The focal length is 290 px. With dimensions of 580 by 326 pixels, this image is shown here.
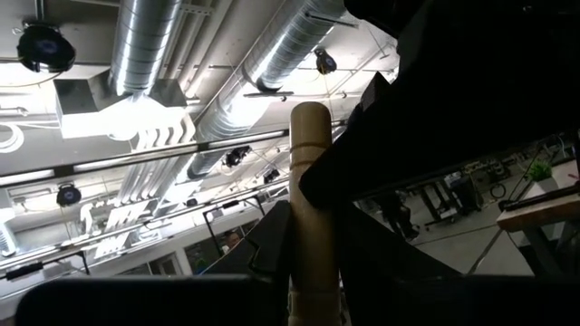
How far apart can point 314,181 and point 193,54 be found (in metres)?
3.24

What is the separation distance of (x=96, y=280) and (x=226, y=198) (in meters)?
4.92

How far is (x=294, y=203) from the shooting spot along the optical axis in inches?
3.81

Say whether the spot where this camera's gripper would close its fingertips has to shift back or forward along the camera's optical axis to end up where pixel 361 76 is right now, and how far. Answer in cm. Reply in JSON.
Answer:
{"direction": "forward", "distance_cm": 498.3}

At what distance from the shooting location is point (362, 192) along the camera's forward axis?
0.09 metres

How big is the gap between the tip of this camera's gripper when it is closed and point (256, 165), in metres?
4.87

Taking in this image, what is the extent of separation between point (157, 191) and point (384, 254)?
4.52 metres

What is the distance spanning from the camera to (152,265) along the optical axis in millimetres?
4446

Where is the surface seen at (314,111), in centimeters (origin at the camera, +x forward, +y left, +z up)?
(11.2, -0.9, 2.0)

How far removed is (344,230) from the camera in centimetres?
8.2

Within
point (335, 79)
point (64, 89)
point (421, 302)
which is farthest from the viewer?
point (335, 79)

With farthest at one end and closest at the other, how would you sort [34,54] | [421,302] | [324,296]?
[34,54], [324,296], [421,302]

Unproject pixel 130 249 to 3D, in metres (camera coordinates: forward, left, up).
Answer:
(4.426, 2.444, -1.277)

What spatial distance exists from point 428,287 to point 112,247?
5297 mm

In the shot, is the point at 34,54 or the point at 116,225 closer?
the point at 34,54

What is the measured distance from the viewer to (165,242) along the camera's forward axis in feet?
14.99

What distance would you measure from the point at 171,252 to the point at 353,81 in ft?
13.52

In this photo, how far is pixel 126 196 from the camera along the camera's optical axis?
391.7 cm

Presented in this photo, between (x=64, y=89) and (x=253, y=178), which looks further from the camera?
(x=253, y=178)

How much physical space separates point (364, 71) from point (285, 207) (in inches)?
208.10

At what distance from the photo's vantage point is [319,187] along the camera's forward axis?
8.9 cm

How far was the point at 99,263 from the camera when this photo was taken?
426.7 centimetres

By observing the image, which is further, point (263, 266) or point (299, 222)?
point (299, 222)

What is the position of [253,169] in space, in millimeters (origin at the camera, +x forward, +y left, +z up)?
(4984, 652, -72)

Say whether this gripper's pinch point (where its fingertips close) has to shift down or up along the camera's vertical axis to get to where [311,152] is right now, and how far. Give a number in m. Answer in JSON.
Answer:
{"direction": "up", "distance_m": 0.024}

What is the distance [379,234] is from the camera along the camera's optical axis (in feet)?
0.25

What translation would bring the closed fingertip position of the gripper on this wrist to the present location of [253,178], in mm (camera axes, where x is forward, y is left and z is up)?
(4943, 671, -210)
